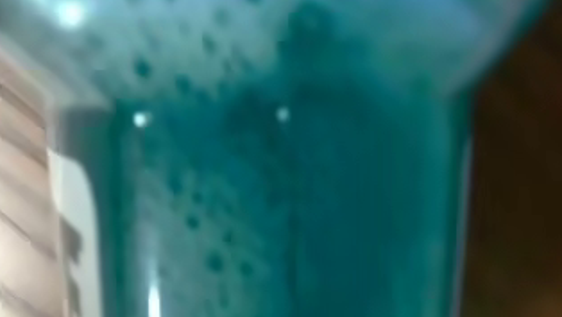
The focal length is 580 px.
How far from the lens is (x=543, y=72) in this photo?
0.12 meters

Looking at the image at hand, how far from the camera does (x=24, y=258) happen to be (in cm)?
11.8

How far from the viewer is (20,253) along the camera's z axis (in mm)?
118

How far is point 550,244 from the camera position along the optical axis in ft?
0.43

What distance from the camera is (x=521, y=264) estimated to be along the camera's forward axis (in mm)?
131

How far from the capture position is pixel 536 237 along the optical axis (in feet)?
0.43

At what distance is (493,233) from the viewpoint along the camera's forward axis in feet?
0.42

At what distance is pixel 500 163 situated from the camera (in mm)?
124
